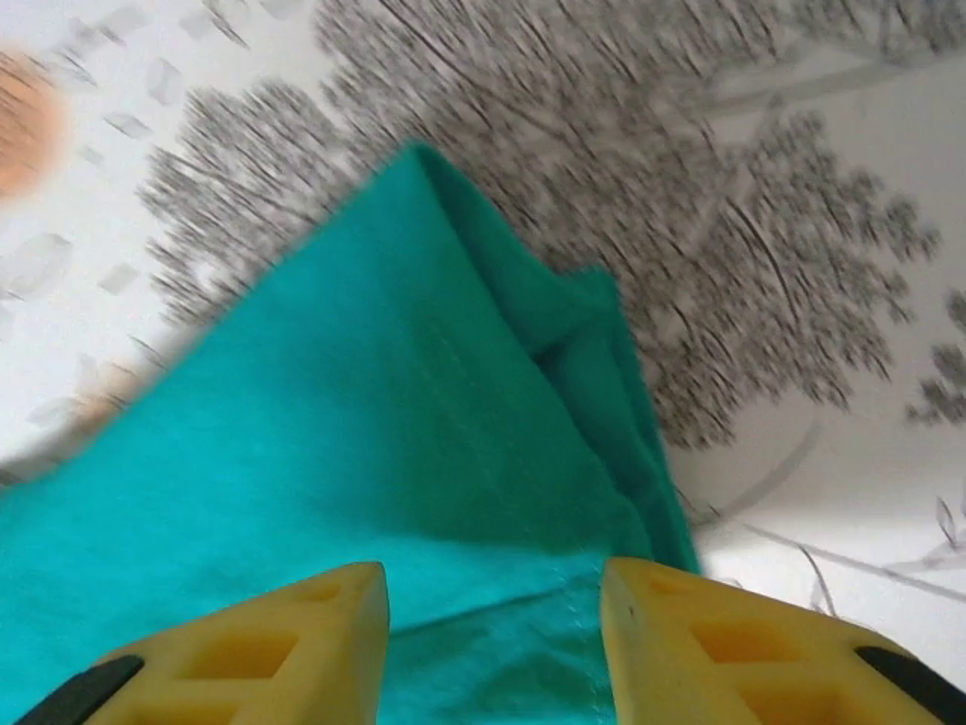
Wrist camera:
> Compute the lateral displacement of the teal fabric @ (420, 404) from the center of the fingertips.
left 14 millimeters
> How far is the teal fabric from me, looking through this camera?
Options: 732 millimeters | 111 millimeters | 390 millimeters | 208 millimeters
111 millimeters
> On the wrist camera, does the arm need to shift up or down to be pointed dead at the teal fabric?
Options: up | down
up
